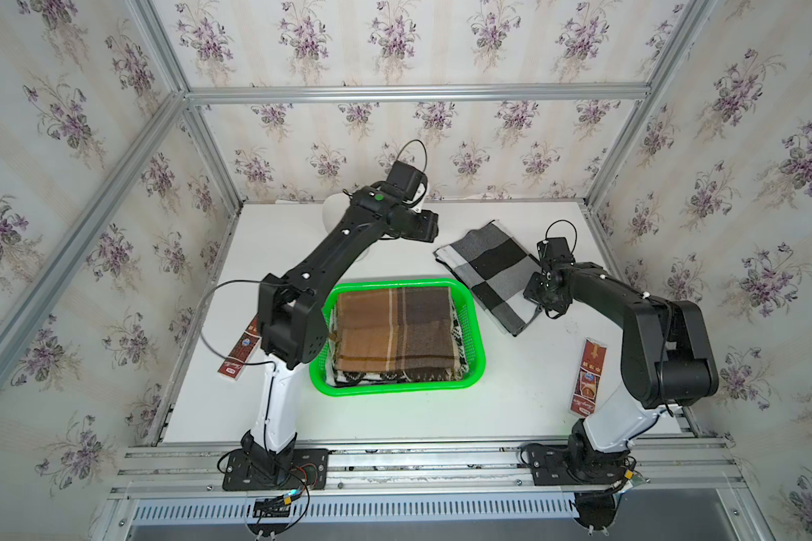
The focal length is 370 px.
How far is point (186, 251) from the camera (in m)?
0.990
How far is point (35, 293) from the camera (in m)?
0.562
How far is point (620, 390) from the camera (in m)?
0.557
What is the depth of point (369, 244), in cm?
62.4
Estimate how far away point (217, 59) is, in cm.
90.9
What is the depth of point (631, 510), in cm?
70.8
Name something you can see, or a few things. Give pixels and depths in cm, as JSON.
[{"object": "brown plaid fringed scarf", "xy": [411, 332], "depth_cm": 84.1}, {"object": "small circuit board with wires", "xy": [273, 506], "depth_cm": 72.3}, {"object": "aluminium enclosure frame bars", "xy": [192, 96], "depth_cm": 95.5}, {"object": "aluminium front rail frame", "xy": [481, 481], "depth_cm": 73.7}]
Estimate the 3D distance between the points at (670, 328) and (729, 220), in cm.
43.0
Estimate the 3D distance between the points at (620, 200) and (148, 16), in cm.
130.9
